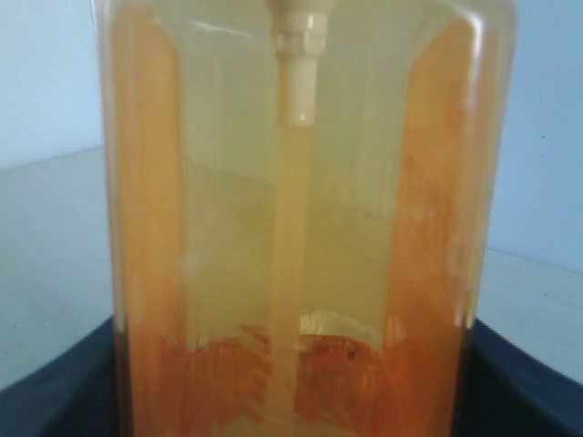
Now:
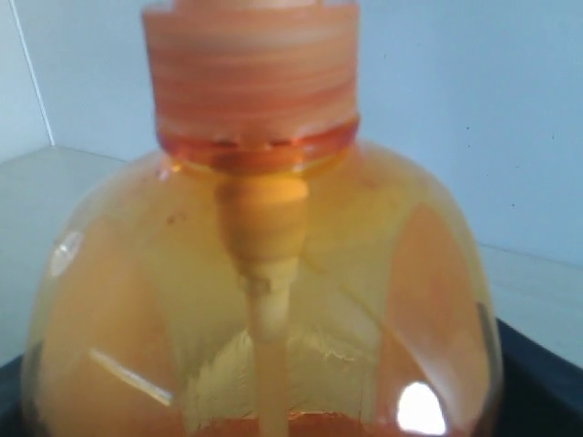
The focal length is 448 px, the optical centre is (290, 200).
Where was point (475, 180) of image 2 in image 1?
[551, 198]
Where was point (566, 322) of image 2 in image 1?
out of view
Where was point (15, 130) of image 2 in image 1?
[85, 131]
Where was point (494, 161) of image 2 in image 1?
[573, 178]
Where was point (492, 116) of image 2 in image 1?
[574, 128]
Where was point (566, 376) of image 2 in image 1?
on the gripper
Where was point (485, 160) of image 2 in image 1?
[563, 176]
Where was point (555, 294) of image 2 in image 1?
out of view
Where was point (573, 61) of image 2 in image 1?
out of view
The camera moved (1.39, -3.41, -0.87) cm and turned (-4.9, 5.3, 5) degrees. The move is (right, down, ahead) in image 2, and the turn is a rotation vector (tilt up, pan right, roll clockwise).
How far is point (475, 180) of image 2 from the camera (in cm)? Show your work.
In image 1: (551, 198)
Lens distortion: small
Without the rotation = (551, 198) rotated by (4.9, -5.3, -5) degrees = (497, 141)
Shift in y = 141 - 180 = -39 px
Pixels from centre = 141 - 200 = -59 px
Depth = (focal length · move down - pixels from centre · move ahead) / shift = (448 · (-3.41) - (-59) · (-0.87)) / (-39) = (-1527.68 - 51.33) / (-39) = -1579.01 / (-39) = 40.5 cm
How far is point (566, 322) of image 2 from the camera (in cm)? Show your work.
In image 1: out of view, so can't triangulate
Depth ≈ 32.4 cm
